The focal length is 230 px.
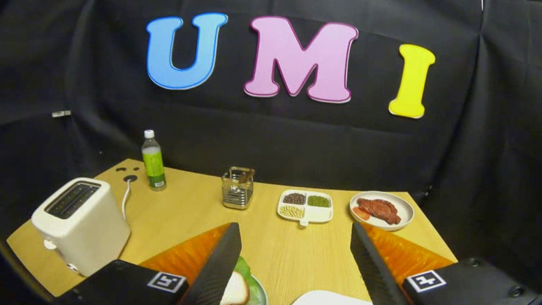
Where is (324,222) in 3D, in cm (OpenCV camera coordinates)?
(14.0, 22.3, 58.8)

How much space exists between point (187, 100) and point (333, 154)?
0.580m

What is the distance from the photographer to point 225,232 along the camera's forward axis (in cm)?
13.4

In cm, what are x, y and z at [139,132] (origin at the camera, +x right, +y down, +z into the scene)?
(-57.0, -8.7, 86.9)

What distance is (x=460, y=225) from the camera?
27.03 inches

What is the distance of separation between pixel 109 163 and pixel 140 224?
0.668 meters

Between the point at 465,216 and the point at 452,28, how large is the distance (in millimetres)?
907

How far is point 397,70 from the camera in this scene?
66.2 cm

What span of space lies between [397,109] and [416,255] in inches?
30.30

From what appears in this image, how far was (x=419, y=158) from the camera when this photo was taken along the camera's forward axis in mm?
778

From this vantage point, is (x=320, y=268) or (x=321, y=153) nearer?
(x=320, y=268)

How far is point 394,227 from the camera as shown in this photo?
1.673 feet

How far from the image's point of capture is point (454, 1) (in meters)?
0.494

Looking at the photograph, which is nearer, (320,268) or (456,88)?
(320,268)

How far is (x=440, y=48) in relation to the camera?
601 mm

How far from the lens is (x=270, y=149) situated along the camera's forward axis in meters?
0.813

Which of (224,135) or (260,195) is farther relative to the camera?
(224,135)

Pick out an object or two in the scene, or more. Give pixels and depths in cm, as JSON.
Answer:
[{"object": "bottle", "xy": [153, 160], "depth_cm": 65.9}]
